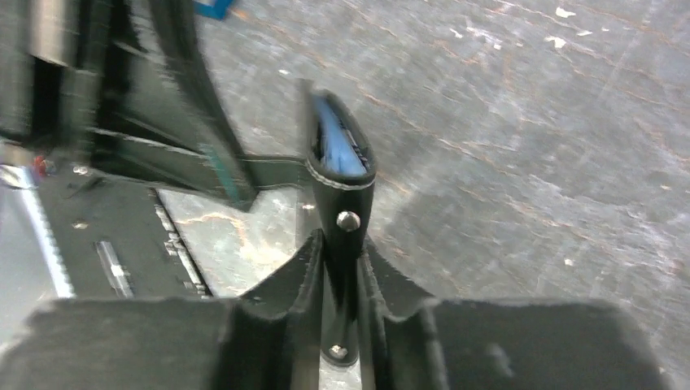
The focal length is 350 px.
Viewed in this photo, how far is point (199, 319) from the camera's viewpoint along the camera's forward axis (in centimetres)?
3.3

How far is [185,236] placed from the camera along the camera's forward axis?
30.8 cm

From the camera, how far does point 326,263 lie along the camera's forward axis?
0.119 metres

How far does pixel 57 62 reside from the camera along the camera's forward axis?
12.2 centimetres

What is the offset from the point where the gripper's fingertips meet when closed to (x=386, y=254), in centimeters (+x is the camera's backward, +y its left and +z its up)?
(-10.8, -3.4, -2.6)

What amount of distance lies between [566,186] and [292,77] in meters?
0.233

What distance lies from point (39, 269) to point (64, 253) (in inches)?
1.36

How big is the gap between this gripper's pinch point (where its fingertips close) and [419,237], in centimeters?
12.0

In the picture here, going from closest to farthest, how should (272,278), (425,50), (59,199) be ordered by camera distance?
(272,278) → (425,50) → (59,199)

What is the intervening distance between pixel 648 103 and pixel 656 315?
0.137 metres

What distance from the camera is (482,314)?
33 millimetres

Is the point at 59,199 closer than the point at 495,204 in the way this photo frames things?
No

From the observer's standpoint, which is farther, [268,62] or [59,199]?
[59,199]

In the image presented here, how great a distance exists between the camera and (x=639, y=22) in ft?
0.805

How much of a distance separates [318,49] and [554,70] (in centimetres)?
18.9

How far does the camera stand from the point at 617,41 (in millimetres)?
247

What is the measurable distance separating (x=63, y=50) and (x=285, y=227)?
18.8 centimetres

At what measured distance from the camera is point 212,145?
16.4 centimetres

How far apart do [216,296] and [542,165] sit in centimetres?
26.7

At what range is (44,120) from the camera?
138 millimetres

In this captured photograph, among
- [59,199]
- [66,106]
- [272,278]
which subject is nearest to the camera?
[272,278]

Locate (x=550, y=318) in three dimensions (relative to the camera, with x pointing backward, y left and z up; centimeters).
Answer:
(-3.3, -2.0, -1.2)

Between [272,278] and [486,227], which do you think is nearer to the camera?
[272,278]

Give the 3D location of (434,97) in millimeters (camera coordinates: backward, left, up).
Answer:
(-274, -71, 77)

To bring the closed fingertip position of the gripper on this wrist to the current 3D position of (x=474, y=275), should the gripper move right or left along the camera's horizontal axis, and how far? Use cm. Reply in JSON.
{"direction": "right", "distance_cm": 9.1}

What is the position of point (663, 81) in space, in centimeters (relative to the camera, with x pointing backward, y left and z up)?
(-23.3, -21.4, 7.7)

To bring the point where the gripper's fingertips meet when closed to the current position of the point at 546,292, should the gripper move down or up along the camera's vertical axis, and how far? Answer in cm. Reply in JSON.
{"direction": "down", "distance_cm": 4.5}
